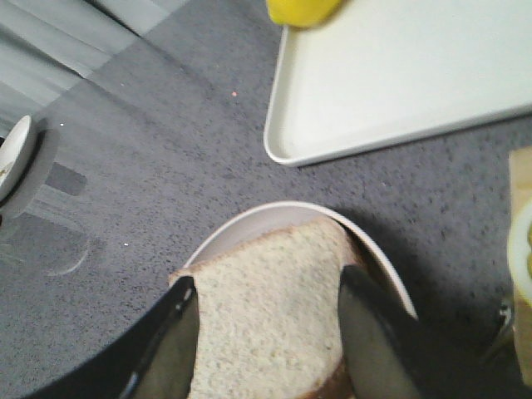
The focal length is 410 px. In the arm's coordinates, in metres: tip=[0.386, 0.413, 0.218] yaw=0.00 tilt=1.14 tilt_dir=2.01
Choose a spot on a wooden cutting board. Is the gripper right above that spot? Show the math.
Wooden cutting board: pixel (521, 157)
Spot straight below the gripper: (429, 358)
Error right in the image ~ 0.062 m
Error up in the image ~ 0.067 m
Image right, in the arm's axes = (cos(yaw), sin(yaw)) = (cos(0.00), sin(0.00)) = (1.000, 0.000)
Image up, in the arm's axes = (-sin(yaw), cos(yaw)) = (0.000, 1.000)
Move = error right * image right + error up * image up = 0.062 * (1.000, 0.000) + 0.067 * (0.000, 1.000) = (0.062, 0.067) m
Target = tip + move = (0.386, 0.413) + (0.062, 0.067) = (0.448, 0.480) m
Length of the move = sqrt(0.062**2 + 0.067**2) = 0.091 m
Lined up (within 0.02 m)? 0.091 >= 0.02, so no
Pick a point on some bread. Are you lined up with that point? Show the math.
Bread: pixel (270, 345)
Spot straight below the gripper: (429, 358)
Error right in the image ~ -0.053 m
Error up in the image ~ 0.008 m
Image right, in the arm's axes = (cos(yaw), sin(yaw)) = (cos(0.00), sin(0.00)) = (1.000, 0.000)
Image up, in the arm's axes = (-sin(yaw), cos(yaw)) = (0.000, 1.000)
Move = error right * image right + error up * image up = -0.053 * (1.000, 0.000) + 0.008 * (0.000, 1.000) = (-0.053, 0.008) m
Target = tip + move = (0.386, 0.413) + (-0.053, 0.008) = (0.333, 0.421) m
Length of the move = sqrt((-0.053)**2 + 0.008**2) = 0.054 m
Lined up (within 0.02 m)? 0.054 >= 0.02, so no
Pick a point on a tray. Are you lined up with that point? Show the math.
Tray: pixel (396, 71)
Spot straight below the gripper: (429, 358)
Error right in the image ~ 0.020 m, after correcting for the viewing angle (in raw pixels, the point is left of the landing spot)
Error up in the image ~ 0.166 m
Image right, in the arm's axes = (cos(yaw), sin(yaw)) = (cos(0.00), sin(0.00)) = (1.000, 0.000)
Image up, in the arm's axes = (-sin(yaw), cos(yaw)) = (0.000, 1.000)
Move = error right * image right + error up * image up = 0.020 * (1.000, 0.000) + 0.166 * (0.000, 1.000) = (0.020, 0.166) m
Target = tip + move = (0.386, 0.413) + (0.020, 0.166) = (0.406, 0.579) m
Length of the move = sqrt(0.020**2 + 0.166**2) = 0.167 m
Lined up (within 0.02 m)? 0.167 >= 0.02, so no
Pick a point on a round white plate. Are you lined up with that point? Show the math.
Round white plate: pixel (264, 218)
Spot straight below the gripper: (429, 358)
Error right in the image ~ -0.074 m
Error up in the image ~ 0.090 m
Image right, in the arm's axes = (cos(yaw), sin(yaw)) = (cos(0.00), sin(0.00)) = (1.000, 0.000)
Image up, in the arm's axes = (-sin(yaw), cos(yaw)) = (0.000, 1.000)
Move = error right * image right + error up * image up = -0.074 * (1.000, 0.000) + 0.090 * (0.000, 1.000) = (-0.074, 0.090) m
Target = tip + move = (0.386, 0.413) + (-0.074, 0.090) = (0.312, 0.503) m
Length of the move = sqrt((-0.074)**2 + 0.090**2) = 0.117 m
Lined up (within 0.02 m)? 0.117 >= 0.02, so no
